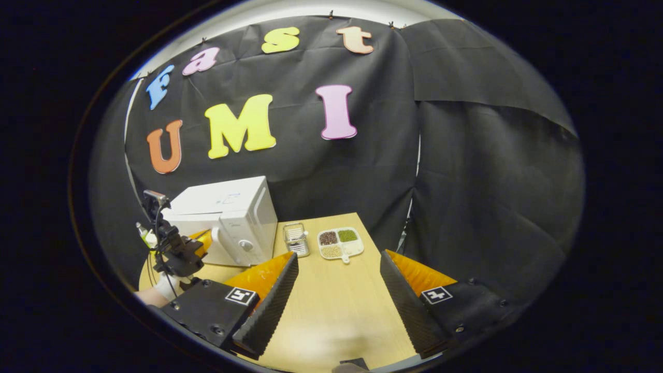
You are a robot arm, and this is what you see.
> What's the camera's distance to the spot at (324,66)? [centimeters]
Maybe 60.9 cm.
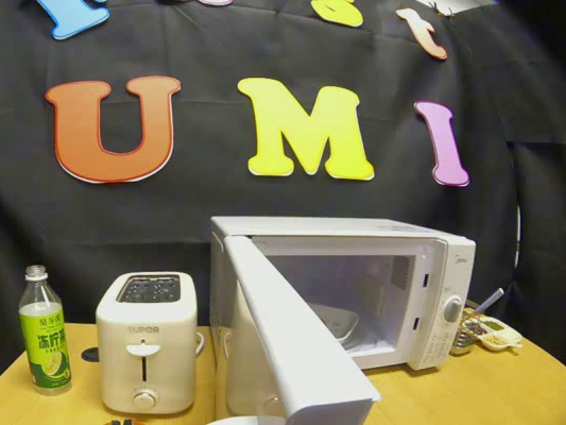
> What's the camera's distance to the spot at (5,156)? [centimeters]
Maybe 54.0 cm.
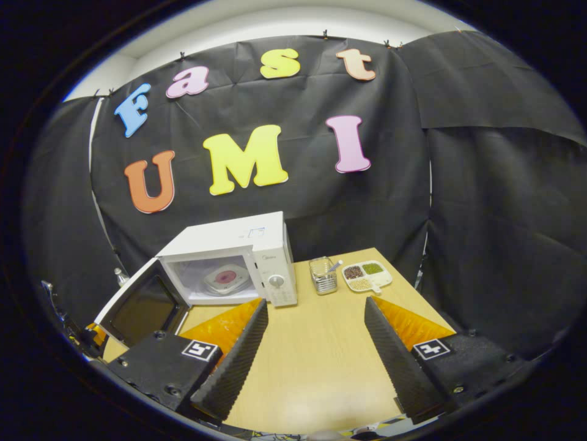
> What's the camera's distance to the spot at (266,121)? [centimeters]
Maybe 79.6 cm.
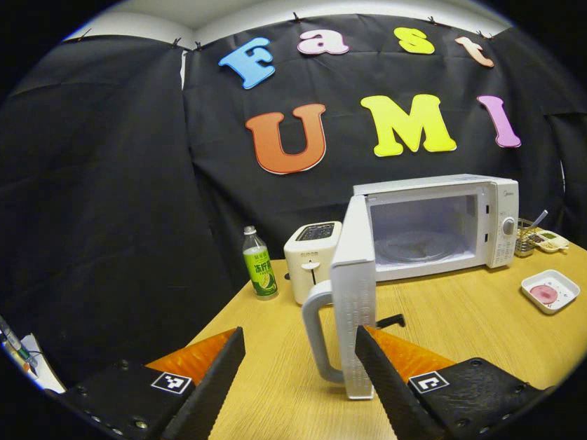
> What's the camera's distance to the spot at (216,209)? [centimeters]
Maybe 84.3 cm.
